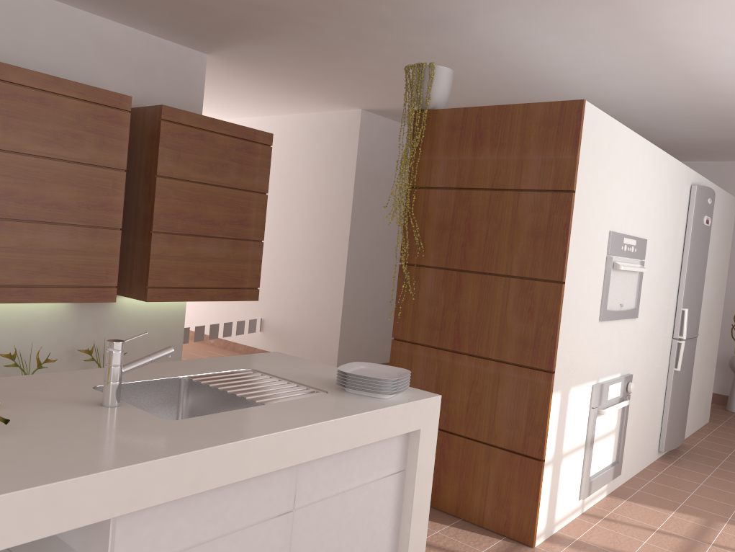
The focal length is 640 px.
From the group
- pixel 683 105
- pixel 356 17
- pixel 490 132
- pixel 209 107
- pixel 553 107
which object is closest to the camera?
pixel 553 107

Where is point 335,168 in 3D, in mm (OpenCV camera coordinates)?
(-304, -1010, 5994)

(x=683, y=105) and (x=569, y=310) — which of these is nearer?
(x=569, y=310)

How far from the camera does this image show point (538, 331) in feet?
9.42

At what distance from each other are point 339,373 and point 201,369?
0.49 m

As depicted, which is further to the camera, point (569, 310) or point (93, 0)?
point (93, 0)

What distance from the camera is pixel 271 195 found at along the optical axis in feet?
21.4

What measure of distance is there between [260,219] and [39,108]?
1.62 metres

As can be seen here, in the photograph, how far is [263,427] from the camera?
5.30 feet

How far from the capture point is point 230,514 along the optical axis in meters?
1.55

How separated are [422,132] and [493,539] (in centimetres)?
198

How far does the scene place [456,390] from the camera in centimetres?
314

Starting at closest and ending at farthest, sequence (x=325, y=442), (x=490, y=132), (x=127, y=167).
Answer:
(x=325, y=442) → (x=490, y=132) → (x=127, y=167)

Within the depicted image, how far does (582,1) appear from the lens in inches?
117

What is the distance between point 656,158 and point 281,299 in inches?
151

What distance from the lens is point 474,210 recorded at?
3091 millimetres

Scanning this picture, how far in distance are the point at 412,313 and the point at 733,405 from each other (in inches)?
180

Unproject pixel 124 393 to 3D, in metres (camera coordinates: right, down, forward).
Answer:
(-0.73, 0.36, 1.93)

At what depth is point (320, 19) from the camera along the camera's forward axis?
3538mm

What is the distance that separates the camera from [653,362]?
408 centimetres

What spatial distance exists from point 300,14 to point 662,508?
3.36 metres

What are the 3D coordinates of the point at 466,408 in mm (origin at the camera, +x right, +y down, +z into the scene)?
(482, 644, 3094)

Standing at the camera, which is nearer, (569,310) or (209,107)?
(569,310)
